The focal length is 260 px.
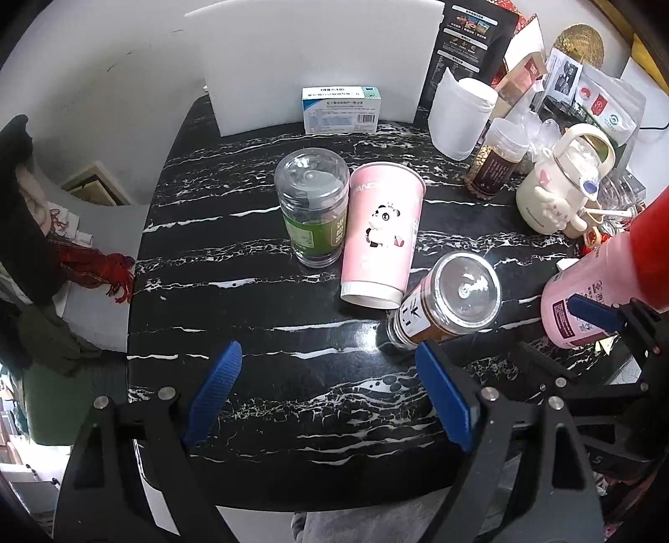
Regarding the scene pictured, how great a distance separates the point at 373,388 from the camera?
24.1cm

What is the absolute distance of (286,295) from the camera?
280 mm

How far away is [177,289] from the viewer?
0.925 feet

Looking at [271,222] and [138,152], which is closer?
[271,222]

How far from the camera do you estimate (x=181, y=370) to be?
24.4 cm

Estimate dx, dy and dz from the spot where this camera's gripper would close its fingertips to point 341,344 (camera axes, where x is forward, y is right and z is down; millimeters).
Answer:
(129, 12, 45)

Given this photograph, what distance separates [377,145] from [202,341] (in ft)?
1.228

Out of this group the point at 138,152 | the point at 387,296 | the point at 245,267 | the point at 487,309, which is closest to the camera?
the point at 487,309

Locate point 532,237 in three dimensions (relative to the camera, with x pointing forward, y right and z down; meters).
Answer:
(0.311, 0.321, -0.048)

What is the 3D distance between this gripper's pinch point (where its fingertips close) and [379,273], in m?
0.106

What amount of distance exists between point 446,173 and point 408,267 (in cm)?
21.9

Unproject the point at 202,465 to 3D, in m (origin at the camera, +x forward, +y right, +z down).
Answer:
(0.200, -0.145, 0.225)

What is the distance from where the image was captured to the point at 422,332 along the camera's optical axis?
189 millimetres

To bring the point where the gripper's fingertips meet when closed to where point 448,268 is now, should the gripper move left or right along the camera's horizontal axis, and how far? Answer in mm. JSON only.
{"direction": "right", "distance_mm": 83}

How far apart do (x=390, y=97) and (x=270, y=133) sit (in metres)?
0.213

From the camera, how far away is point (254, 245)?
0.304 meters

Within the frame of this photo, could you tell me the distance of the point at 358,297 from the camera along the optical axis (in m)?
0.239

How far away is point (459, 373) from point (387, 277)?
0.142m

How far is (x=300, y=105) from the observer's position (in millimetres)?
364

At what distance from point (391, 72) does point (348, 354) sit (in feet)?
1.324

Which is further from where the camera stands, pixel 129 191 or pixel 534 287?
pixel 129 191

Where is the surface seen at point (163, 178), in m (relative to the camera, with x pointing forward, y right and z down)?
(0.358, -0.288, -0.156)

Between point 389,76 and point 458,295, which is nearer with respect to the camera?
point 458,295

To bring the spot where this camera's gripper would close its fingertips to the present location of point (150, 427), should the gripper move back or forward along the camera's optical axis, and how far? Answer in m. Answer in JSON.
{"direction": "back", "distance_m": 0.080}

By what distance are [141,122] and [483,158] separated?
802 millimetres

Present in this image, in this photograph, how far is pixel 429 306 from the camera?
16.4 centimetres

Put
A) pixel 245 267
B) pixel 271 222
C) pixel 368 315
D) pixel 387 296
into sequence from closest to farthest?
pixel 387 296 → pixel 368 315 → pixel 245 267 → pixel 271 222
